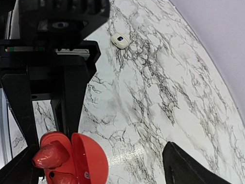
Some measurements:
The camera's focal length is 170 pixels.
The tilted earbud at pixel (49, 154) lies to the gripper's left.
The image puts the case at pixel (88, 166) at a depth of 8.5 centimetres.
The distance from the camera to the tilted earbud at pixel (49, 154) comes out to 8.6 centimetres.
